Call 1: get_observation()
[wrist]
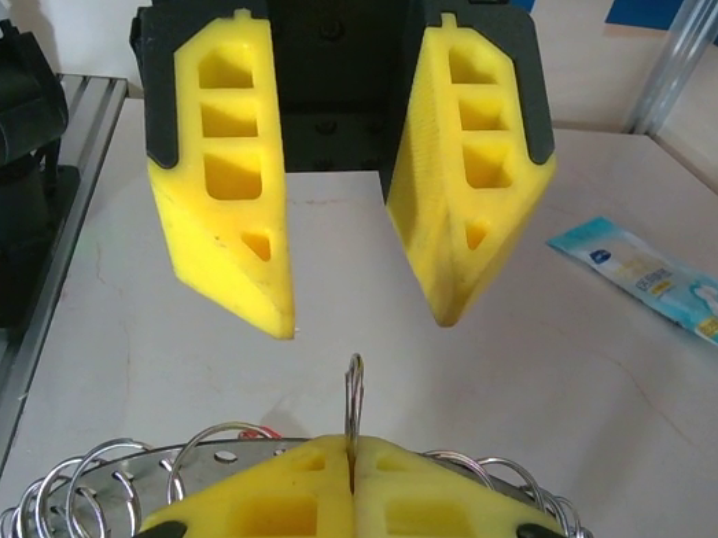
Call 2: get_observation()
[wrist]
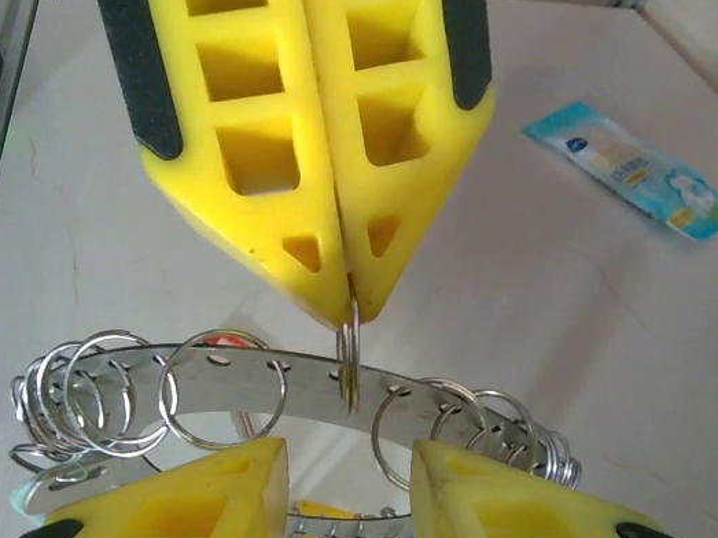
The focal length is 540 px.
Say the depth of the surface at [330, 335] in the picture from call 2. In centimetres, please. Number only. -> 32.1
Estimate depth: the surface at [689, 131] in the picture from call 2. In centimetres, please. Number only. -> 55.2
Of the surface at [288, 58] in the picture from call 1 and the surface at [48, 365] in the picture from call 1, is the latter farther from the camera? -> Yes.
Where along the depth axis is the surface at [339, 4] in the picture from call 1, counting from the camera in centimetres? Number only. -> 13.4
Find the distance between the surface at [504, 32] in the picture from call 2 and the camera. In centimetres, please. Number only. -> 60.9
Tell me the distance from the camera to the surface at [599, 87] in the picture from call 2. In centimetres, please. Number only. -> 57.1
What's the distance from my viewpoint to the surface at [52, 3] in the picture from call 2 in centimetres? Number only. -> 47.8
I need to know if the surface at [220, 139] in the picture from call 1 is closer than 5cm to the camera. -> No.
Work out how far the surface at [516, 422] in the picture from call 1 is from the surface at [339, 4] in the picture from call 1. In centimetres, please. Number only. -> 29.8
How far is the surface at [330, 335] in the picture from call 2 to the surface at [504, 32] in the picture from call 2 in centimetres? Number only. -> 45.7
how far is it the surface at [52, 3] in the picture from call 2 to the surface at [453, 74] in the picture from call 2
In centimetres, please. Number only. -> 54.0
